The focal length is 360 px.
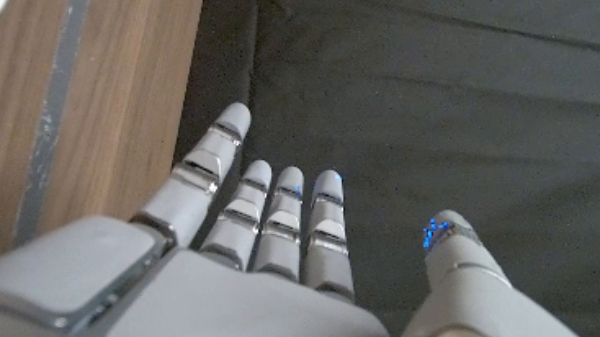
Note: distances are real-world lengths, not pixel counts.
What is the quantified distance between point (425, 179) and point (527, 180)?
0.501 ft

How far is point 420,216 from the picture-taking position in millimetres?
490

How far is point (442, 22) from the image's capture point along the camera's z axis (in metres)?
0.527

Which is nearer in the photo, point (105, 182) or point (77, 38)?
point (77, 38)

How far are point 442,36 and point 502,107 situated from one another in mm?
127

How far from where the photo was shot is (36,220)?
0.196m

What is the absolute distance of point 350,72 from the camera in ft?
1.642

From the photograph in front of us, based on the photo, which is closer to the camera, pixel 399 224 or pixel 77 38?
pixel 77 38

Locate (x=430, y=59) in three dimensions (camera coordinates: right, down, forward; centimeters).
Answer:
(18.4, -13.9, 51.7)

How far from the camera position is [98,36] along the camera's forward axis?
0.780ft

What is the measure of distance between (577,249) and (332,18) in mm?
462

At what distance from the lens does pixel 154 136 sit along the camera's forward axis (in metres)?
0.376

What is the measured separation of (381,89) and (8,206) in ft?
1.412

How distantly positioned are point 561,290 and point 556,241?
0.064 meters

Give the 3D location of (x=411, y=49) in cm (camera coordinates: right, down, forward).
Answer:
(15.5, -15.1, 51.5)

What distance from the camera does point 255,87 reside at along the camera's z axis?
48.3 cm

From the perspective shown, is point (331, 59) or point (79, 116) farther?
point (331, 59)

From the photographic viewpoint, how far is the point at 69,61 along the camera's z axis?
0.208 m

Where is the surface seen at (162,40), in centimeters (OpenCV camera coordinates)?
(-13.3, -11.4, 36.1)

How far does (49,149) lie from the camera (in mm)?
199

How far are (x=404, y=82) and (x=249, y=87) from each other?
0.213m

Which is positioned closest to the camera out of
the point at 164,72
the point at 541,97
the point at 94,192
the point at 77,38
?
the point at 77,38

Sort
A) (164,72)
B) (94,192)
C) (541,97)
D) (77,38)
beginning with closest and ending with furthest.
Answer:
(77,38), (94,192), (164,72), (541,97)
